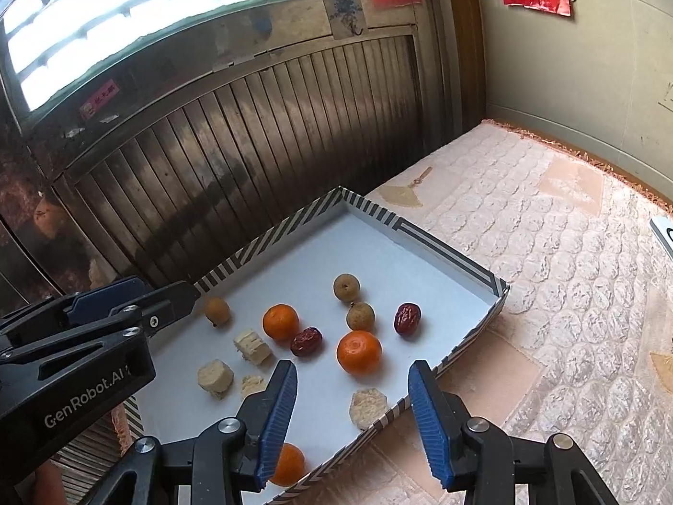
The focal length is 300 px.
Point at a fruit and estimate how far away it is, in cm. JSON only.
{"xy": [359, 350], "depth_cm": 21.1}
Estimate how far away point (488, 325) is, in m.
0.23
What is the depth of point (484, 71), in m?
0.52
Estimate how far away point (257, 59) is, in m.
0.27
